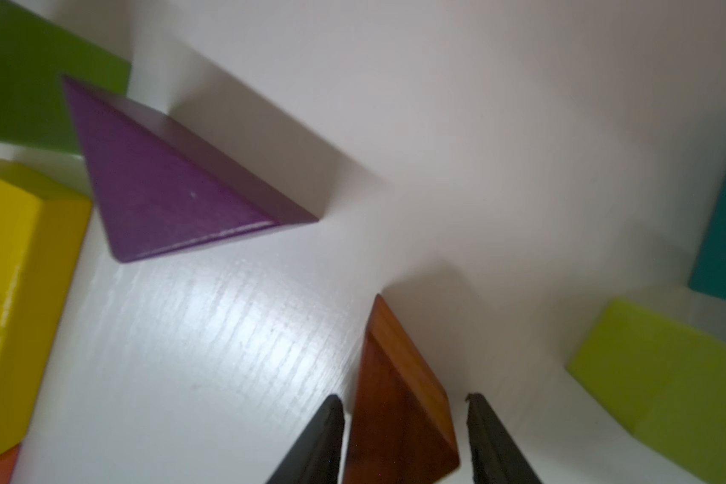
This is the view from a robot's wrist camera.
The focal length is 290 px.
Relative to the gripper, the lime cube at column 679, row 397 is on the right.
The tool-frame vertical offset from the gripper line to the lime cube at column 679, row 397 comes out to 2.2 cm up.
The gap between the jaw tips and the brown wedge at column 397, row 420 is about 2.3 cm.
